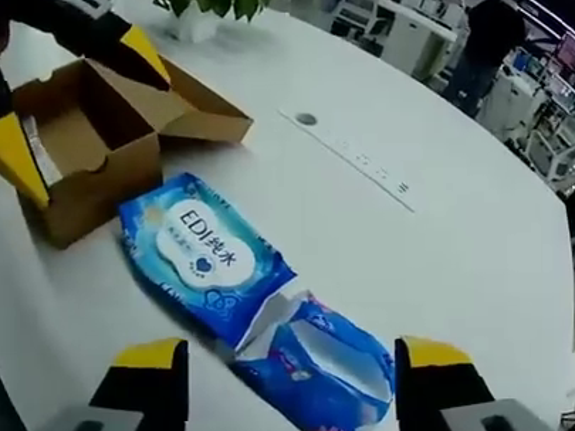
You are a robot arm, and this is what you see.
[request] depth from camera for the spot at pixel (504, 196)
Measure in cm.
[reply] 55.6 centimeters
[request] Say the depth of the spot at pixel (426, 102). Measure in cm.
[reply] 75.5 centimeters
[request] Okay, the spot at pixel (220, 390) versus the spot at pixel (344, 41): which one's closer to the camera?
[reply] the spot at pixel (220, 390)
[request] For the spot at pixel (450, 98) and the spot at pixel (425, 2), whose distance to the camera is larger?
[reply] the spot at pixel (425, 2)
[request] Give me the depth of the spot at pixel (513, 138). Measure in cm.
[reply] 218.0 centimeters
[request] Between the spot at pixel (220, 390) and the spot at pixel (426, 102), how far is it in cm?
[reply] 84.9 centimeters
